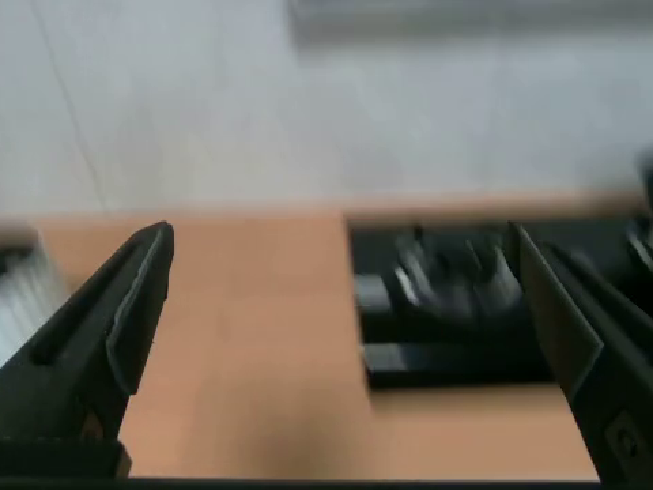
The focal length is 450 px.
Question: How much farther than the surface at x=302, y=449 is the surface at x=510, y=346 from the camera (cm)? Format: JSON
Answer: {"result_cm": 10.1}

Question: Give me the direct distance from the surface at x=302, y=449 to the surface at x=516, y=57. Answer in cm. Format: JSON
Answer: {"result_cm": 75.5}

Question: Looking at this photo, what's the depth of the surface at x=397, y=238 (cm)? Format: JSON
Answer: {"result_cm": 73.4}

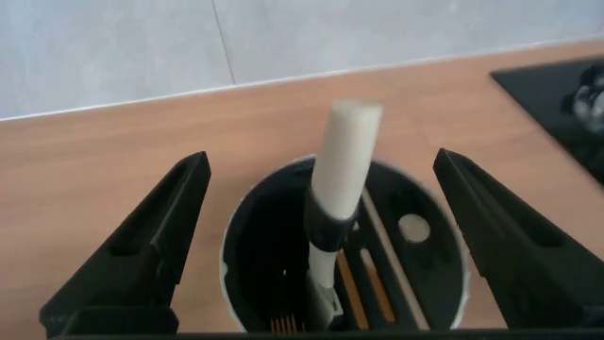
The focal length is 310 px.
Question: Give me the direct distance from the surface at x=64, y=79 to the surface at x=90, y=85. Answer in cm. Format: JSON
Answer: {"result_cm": 4.2}

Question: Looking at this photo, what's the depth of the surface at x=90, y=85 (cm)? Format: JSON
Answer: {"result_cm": 59.3}

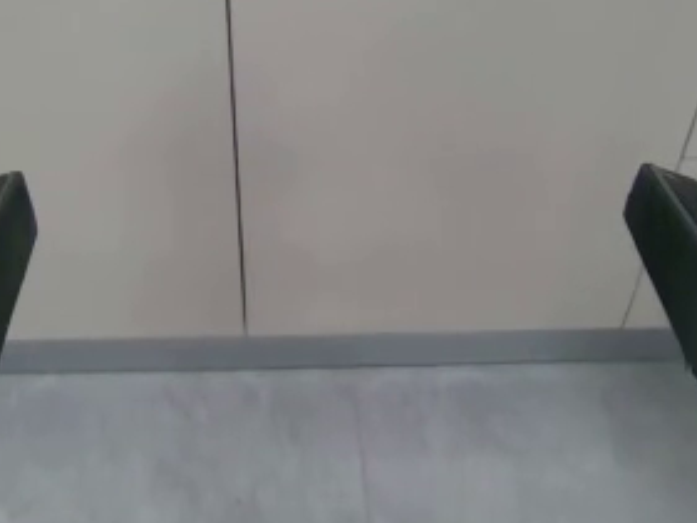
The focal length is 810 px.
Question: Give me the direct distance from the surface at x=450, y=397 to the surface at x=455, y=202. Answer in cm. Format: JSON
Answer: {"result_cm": 28.5}

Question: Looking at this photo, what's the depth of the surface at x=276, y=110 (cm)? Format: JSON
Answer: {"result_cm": 69.3}

